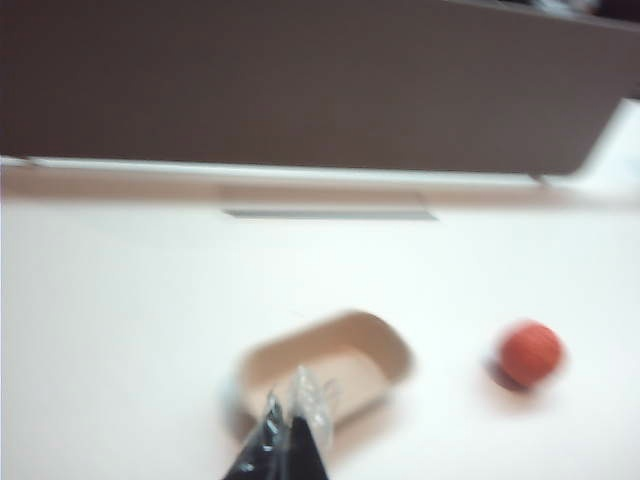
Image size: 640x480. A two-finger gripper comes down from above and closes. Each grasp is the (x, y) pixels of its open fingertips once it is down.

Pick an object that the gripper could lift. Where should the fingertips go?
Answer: [[328, 436], [388, 396]]

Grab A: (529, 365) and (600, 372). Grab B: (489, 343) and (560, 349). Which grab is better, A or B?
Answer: B

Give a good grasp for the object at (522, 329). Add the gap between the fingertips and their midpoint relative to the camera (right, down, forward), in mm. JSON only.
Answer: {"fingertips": [[504, 327], [562, 383]], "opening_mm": 88, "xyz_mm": [238, 132, 534]}

